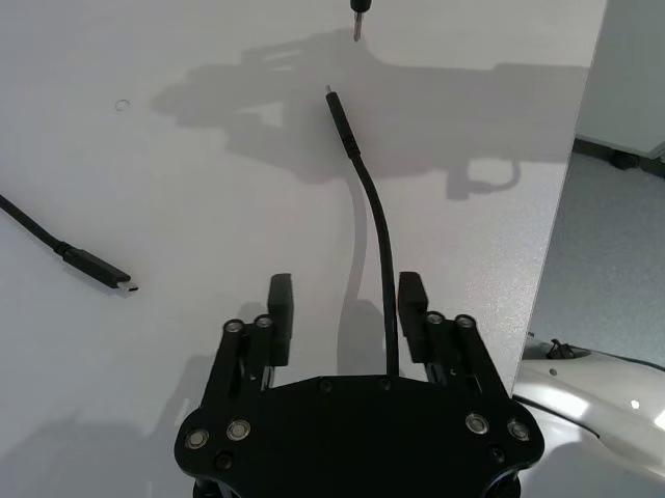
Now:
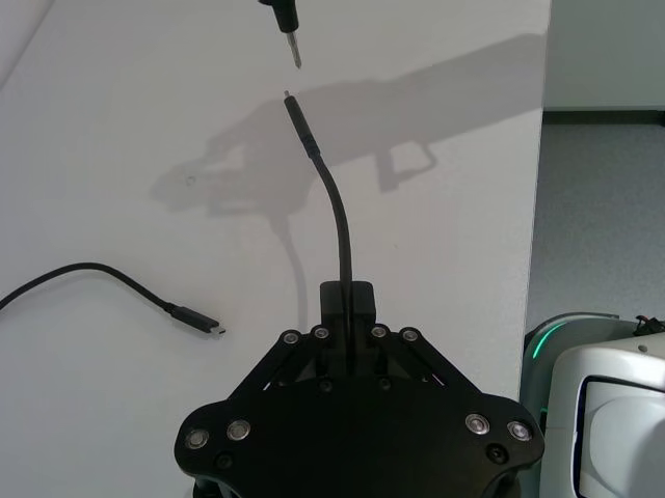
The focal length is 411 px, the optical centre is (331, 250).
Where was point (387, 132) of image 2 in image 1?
[400, 105]
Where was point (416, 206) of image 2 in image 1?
[420, 206]
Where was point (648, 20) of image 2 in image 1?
[632, 62]
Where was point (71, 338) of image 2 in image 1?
out of view
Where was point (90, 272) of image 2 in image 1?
out of view
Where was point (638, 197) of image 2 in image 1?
[577, 228]
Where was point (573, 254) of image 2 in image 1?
hidden
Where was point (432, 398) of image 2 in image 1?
on the gripper
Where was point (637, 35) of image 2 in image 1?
[618, 74]
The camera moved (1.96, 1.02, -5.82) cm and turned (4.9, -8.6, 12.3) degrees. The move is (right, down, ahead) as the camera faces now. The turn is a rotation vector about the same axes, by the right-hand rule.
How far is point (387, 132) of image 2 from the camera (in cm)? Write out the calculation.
Same point in image 1: (400, 105)
Lens distortion: small
With the camera's turn undone = (400, 105) rotated by (-4.9, 8.6, -12.3) degrees = (433, 122)
Shift in x = 433 − 387 = 46 px
Pixels from centre = 433 − 331 = 102 px
Depth = (focal length × move right − pixels from centre × move ahead) / shift = (411 × 1.96 − 102 × (-5.82)) / 46 = (805.56 − (-593.64)) / 46 = 1399.2 / 46 = 30.4 cm
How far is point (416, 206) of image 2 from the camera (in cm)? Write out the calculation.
Same point in image 1: (420, 206)
Lens distortion: small
With the camera's turn undone = (420, 206) rotated by (-4.9, 8.6, -12.3) degrees = (478, 215)
Shift in x = 478 − 416 = 62 px
Pixels from centre = 478 − 331 = 147 px
Depth = (focal length × move right − pixels from centre × move ahead) / shift = (411 × 1.96 − 147 × (-5.82)) / 62 = (805.56 − (-855.54)) / 62 = 1661.1 / 62 = 26.8 cm
